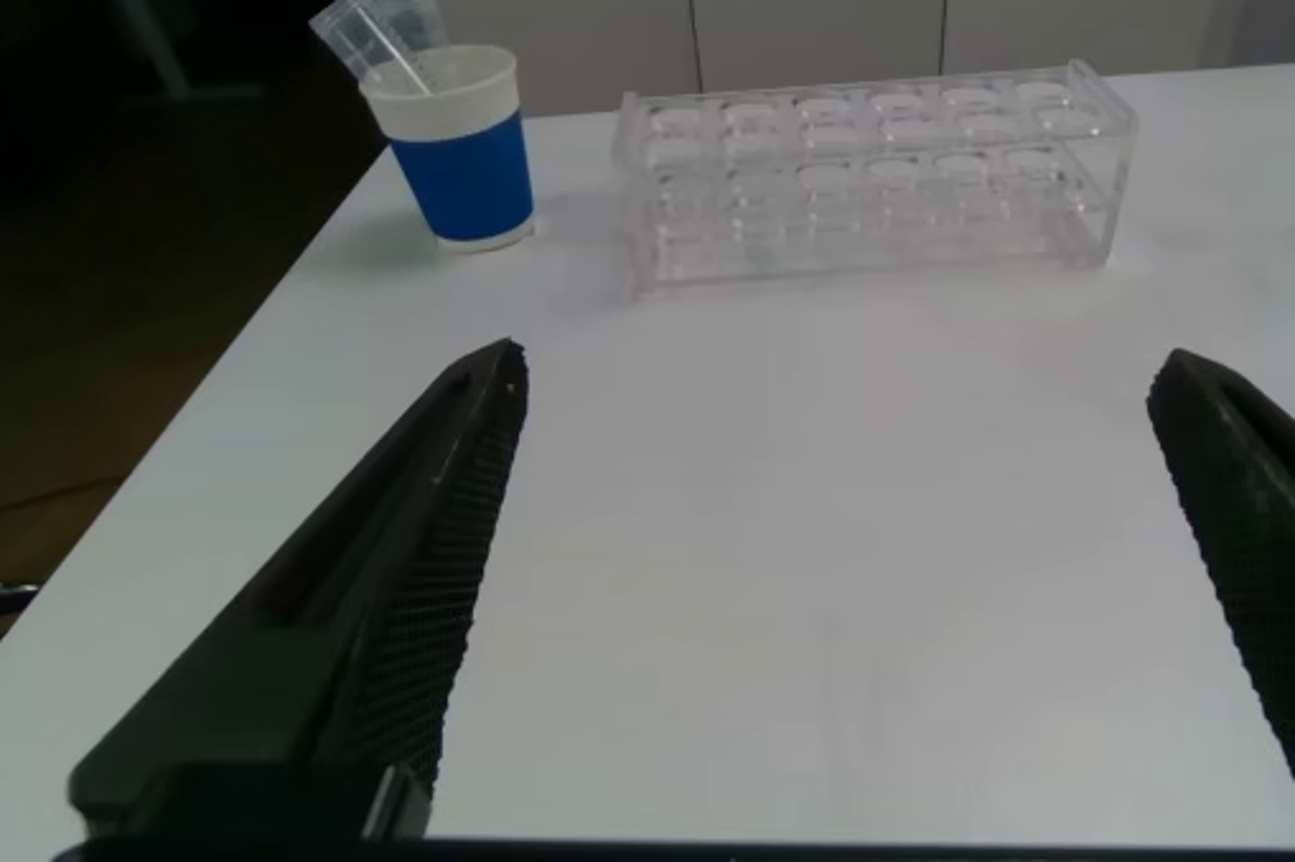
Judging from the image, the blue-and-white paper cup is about 10.6 cm long.
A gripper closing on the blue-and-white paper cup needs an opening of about 6.2 cm.
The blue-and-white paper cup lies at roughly 40.5 cm from the camera.
